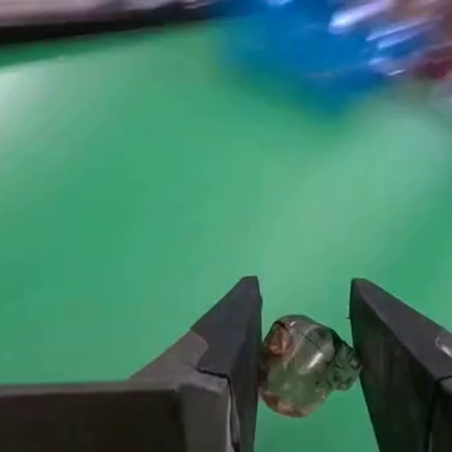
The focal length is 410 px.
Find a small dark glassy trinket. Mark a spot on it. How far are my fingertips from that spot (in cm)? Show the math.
Where the fingertips would meet: at (306, 301), depth ≈ 11.0 cm
Small dark glassy trinket: at (310, 364), depth ≈ 8.1 cm
Ahead = object depth − fingertip depth = 8.1 − 11.0 = -2.9 cm
Right of the fingertips ≈ -0.2 cm
Down from the fingertips ≈ 0.8 cm
Straight-line distance = √(ahead² + right² + down²) = √((-2.9)² + (-0.2)² + 0.8²) = 3.0 cm
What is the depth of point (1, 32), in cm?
23.7
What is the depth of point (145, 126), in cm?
22.2
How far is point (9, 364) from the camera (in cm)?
10.6
